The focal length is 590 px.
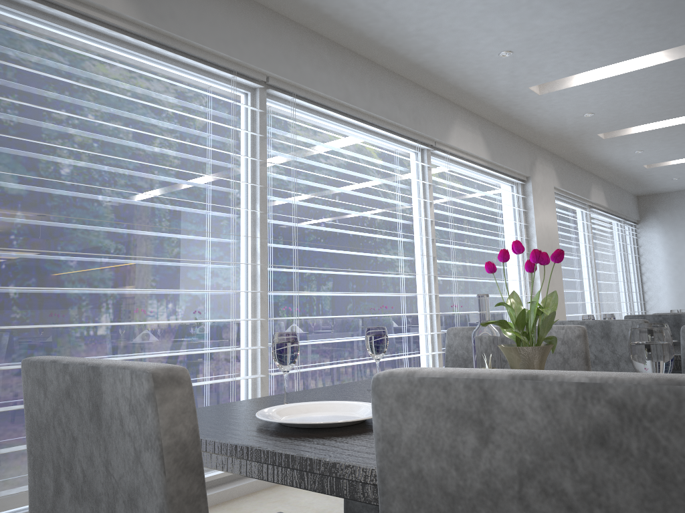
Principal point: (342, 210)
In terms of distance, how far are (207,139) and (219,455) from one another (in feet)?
7.83

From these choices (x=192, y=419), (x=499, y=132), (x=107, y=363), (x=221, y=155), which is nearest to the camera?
(x=192, y=419)

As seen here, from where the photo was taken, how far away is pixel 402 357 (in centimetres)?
394

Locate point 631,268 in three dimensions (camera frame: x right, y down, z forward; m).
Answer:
(4.41, 0.89, 9.03)

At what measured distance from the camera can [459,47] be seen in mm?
3850

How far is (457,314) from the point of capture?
188 inches

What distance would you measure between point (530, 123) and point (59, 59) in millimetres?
4194

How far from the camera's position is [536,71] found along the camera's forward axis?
169 inches

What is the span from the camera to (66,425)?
2.24ft

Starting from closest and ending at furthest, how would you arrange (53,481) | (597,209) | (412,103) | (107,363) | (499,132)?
1. (107,363)
2. (53,481)
3. (412,103)
4. (499,132)
5. (597,209)

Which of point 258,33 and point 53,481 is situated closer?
point 53,481

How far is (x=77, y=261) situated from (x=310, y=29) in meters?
1.93

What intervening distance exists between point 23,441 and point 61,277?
616mm

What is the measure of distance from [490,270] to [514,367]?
17cm

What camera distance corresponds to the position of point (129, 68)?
2635 millimetres

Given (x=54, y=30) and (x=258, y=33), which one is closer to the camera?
(x=54, y=30)

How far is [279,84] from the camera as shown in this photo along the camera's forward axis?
3333 millimetres

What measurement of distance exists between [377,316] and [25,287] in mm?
2302

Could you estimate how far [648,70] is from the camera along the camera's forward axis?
433cm

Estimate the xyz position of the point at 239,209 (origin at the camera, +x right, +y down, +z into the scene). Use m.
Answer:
(-0.55, 0.00, 3.15)

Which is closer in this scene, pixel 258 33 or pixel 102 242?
pixel 102 242

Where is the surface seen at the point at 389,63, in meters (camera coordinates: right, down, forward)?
(0.32, -1.01, 4.06)

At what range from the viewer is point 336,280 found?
3.67 m
